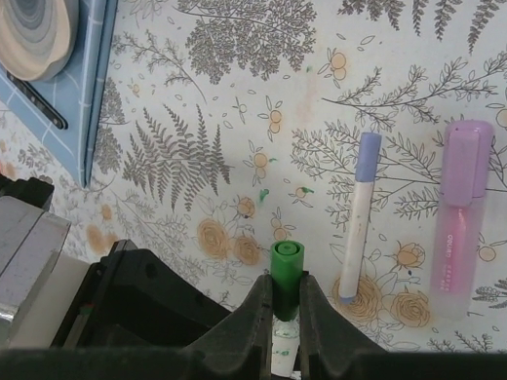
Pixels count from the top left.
Q: Which of these is closer to the viewer: the thick pale-pink marker or the small green plastic cap? Reply in plain English.
A: That's the small green plastic cap.
Q: Ignore everything else; how wide is the thick pale-pink marker (centimeters)? Reply in plain English.
A: 2.4 cm
Q: What's your best estimate of how long the thick pale-pink marker is (centimeters)? Reply in plain English.
A: 11.6 cm.
